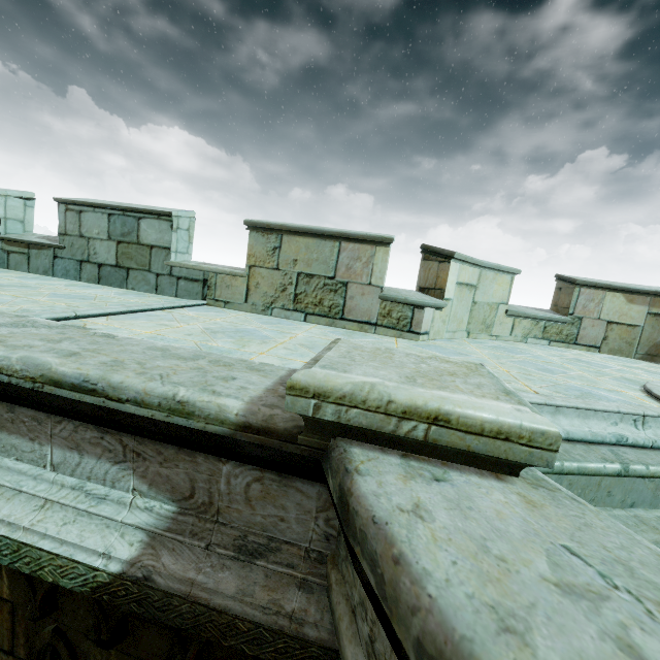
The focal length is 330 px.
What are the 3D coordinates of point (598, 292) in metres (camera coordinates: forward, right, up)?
(6.77, 5.51, 0.77)

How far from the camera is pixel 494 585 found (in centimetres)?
75

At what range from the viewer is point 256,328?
13.6ft

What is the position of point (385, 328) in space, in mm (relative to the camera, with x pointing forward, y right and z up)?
(5047, 844, 24)

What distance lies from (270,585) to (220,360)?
120cm

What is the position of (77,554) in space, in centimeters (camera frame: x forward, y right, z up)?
(167, -128, -114)

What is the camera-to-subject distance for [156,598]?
1579 mm

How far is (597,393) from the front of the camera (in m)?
3.32

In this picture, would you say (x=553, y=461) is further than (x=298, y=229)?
No

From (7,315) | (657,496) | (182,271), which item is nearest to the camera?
(657,496)

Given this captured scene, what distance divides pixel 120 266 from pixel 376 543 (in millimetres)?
6413

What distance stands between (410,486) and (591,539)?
511 millimetres

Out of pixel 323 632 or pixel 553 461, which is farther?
pixel 323 632

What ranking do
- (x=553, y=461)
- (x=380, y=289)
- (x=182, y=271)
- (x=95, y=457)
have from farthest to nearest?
(x=182, y=271) > (x=380, y=289) > (x=95, y=457) > (x=553, y=461)

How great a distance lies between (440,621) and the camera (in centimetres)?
66

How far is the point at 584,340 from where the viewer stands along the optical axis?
6.93 m

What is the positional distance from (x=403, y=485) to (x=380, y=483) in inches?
3.1

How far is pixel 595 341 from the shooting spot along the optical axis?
6918 millimetres

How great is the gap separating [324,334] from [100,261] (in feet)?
14.5

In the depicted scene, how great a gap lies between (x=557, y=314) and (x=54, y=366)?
8.29 metres

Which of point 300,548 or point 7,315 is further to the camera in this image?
point 7,315

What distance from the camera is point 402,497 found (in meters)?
1.01

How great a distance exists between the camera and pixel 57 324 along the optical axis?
7.70 ft
